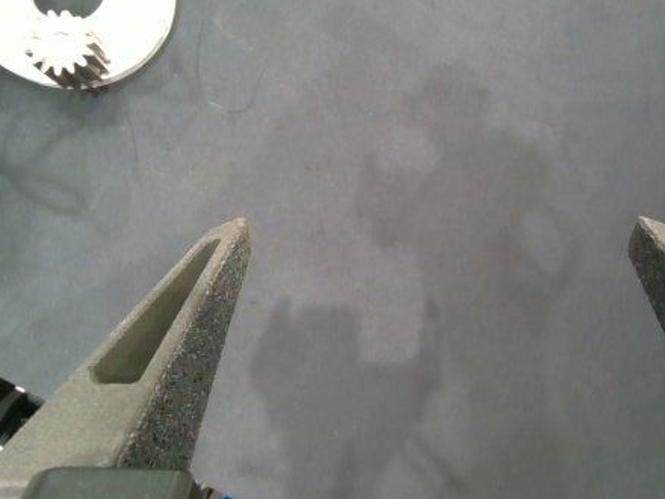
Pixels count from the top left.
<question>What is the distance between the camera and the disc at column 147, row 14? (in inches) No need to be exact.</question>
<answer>Looks like 14 inches.</answer>
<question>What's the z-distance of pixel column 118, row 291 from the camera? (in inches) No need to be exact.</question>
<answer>Around 14 inches.</answer>
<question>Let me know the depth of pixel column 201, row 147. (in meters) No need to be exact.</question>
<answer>The depth is 0.36 meters.</answer>
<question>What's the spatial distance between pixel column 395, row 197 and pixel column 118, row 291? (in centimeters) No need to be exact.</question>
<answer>Close to 20 centimeters.</answer>
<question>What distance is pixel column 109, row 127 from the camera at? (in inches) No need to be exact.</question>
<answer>Roughly 14 inches.</answer>
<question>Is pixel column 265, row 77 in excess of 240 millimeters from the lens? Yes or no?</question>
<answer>yes</answer>
